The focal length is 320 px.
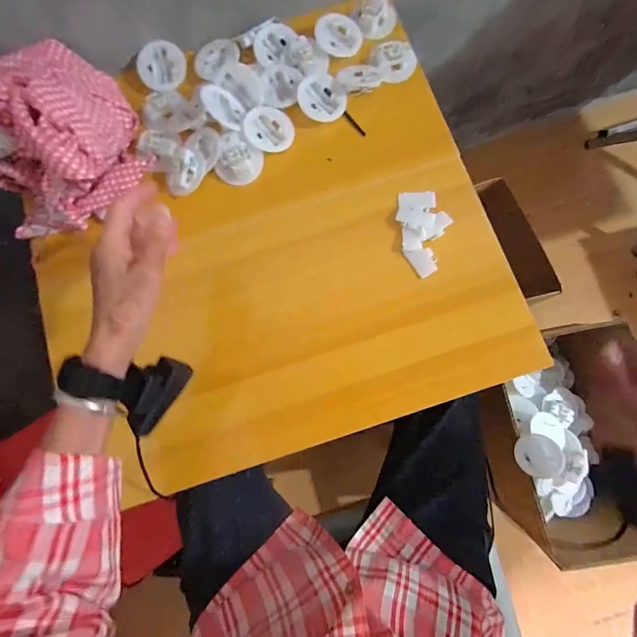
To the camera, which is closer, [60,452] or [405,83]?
[60,452]

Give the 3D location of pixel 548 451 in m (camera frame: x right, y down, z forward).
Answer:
(0.377, 0.218, 0.531)

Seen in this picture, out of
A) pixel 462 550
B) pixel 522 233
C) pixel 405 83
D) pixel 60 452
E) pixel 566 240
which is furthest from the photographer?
pixel 566 240

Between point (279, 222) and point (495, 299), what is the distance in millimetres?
294

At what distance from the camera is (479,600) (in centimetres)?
34.8

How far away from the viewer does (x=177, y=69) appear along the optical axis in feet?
1.533

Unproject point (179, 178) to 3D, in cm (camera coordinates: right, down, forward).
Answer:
(-18.4, -18.5, 42.7)

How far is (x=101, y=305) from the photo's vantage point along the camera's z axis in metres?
0.257

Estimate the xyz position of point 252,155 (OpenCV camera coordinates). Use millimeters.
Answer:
(-88, -219, 433)

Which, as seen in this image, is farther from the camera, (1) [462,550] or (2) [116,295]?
(1) [462,550]

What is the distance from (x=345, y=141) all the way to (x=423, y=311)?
0.844 ft

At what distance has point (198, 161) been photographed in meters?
0.430

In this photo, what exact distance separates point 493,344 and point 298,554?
336 mm

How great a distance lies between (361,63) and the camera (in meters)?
0.453

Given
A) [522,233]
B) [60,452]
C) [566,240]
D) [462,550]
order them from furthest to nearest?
1. [566,240]
2. [522,233]
3. [462,550]
4. [60,452]

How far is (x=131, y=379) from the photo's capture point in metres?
0.292

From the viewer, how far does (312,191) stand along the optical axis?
1.455ft

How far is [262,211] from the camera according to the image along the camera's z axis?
43.9 cm

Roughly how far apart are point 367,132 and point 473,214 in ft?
0.594

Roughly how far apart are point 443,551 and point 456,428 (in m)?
0.141

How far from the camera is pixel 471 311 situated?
1.319 feet

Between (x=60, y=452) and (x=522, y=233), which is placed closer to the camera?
(x=60, y=452)

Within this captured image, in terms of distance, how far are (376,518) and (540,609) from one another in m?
0.778
